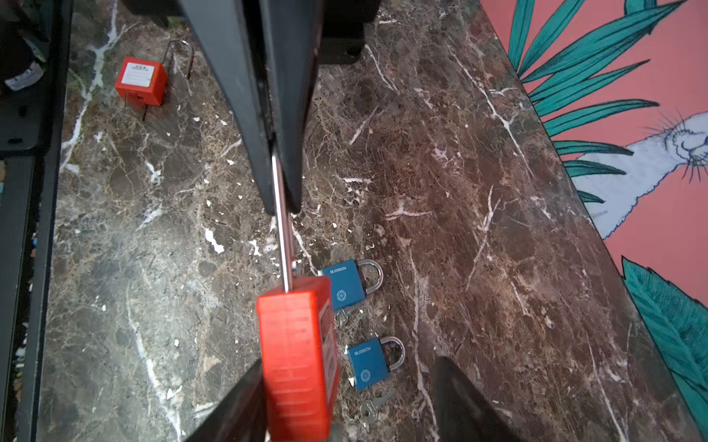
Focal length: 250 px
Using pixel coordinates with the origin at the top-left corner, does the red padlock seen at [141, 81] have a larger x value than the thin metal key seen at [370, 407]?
No
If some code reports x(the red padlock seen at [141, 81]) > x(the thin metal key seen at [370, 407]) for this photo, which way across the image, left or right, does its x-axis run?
Left
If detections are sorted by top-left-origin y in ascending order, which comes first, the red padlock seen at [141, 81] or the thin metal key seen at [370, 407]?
The red padlock
